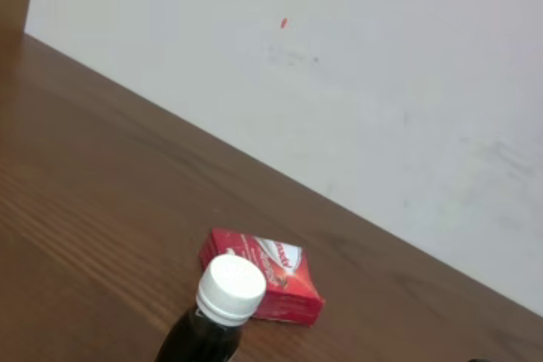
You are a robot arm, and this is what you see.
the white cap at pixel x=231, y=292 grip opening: 2.9 centimeters
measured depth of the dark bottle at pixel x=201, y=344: 22.9 centimeters
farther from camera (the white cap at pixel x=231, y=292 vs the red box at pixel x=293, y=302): The red box
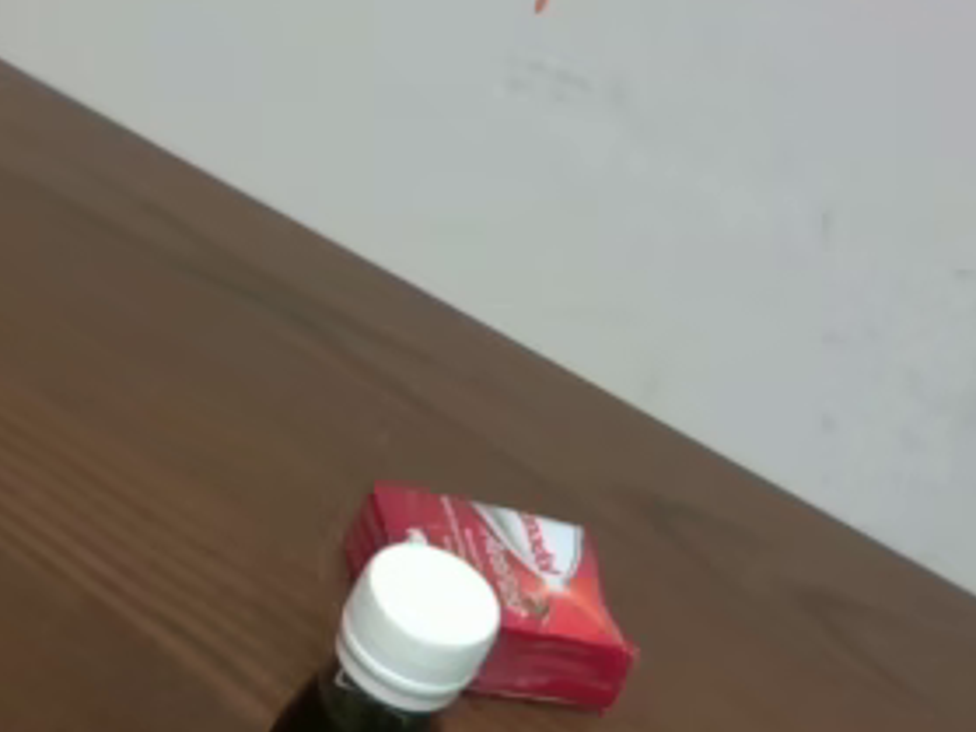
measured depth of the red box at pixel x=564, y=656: 37.6 centimeters
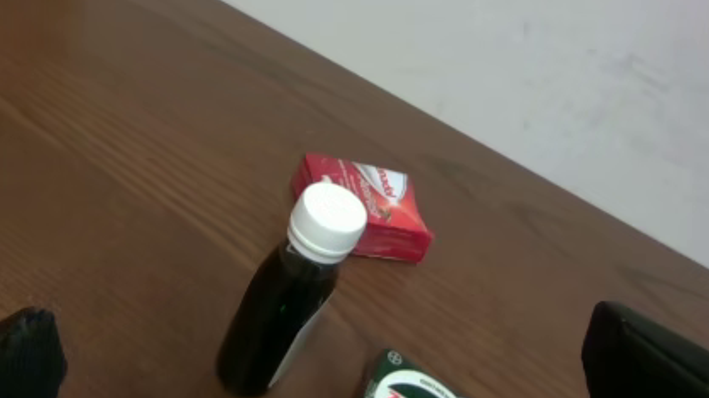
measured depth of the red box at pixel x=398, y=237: 37.6 centimeters
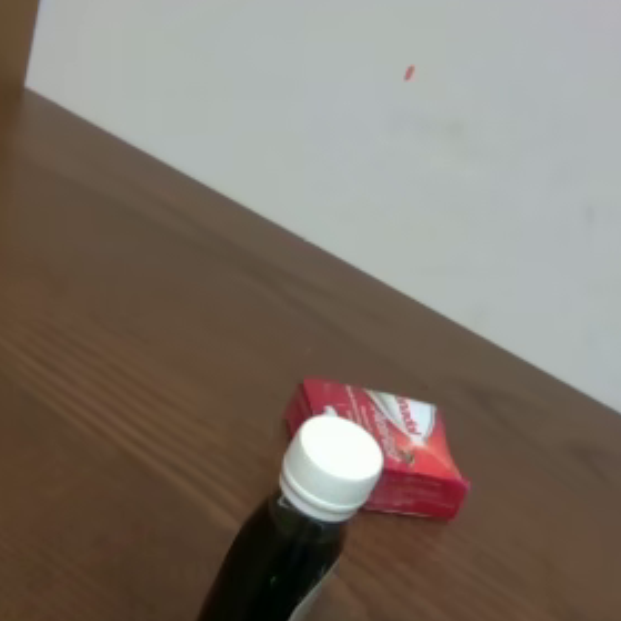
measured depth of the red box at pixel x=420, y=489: 37.7 centimeters
